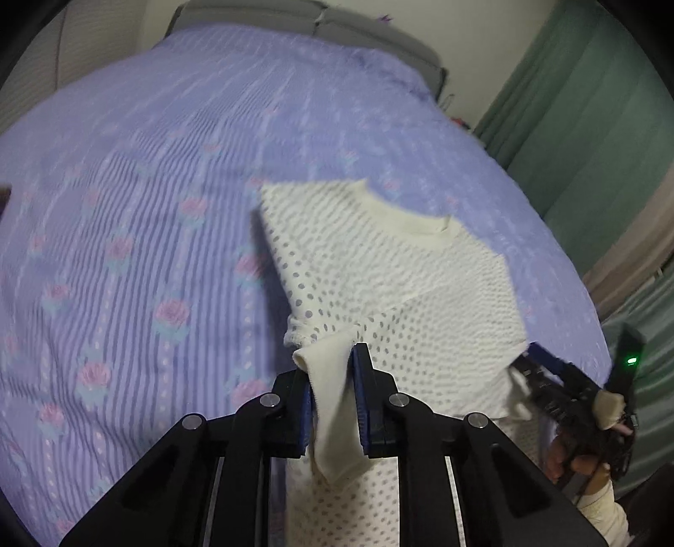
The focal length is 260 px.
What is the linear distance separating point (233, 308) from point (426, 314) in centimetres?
13.8

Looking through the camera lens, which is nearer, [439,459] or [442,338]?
[439,459]

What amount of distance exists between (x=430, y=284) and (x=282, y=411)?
0.563 feet

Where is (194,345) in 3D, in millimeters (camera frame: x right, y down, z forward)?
(-77, 33, 127)

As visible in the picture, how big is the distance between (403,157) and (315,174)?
0.597 ft

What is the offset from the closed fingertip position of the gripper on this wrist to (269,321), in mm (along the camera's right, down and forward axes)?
(-38, -14, 21)

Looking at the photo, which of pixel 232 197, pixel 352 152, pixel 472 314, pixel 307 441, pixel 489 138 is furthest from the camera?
pixel 489 138

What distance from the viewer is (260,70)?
422mm

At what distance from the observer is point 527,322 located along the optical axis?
26.0 centimetres

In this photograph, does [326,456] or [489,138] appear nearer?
[326,456]

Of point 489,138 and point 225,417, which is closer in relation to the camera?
point 225,417

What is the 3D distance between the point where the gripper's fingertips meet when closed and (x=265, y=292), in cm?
6.0

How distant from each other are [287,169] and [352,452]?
8.94 inches

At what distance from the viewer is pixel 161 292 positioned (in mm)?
132

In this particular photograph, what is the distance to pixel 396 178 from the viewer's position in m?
0.285

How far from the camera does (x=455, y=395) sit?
0.160 m

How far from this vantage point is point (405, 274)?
0.202m

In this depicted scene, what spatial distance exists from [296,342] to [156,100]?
1.290 ft

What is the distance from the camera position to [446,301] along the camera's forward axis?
0.205 meters

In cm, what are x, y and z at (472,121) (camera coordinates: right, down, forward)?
(121.9, -143.9, 167.1)

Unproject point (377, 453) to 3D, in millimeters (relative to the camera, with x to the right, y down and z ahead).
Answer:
(13, 48, 63)

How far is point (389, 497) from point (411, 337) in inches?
4.28

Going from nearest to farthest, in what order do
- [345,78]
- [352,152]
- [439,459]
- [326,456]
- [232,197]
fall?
[439,459] < [326,456] < [232,197] < [352,152] < [345,78]

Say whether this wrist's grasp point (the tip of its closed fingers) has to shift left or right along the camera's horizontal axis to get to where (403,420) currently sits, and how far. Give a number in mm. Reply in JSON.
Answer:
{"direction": "right", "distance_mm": 21}

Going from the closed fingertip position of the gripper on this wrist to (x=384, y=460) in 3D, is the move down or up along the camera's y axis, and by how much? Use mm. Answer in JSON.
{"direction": "down", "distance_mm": 66}

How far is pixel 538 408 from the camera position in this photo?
16.9 centimetres

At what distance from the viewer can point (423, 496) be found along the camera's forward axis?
39mm
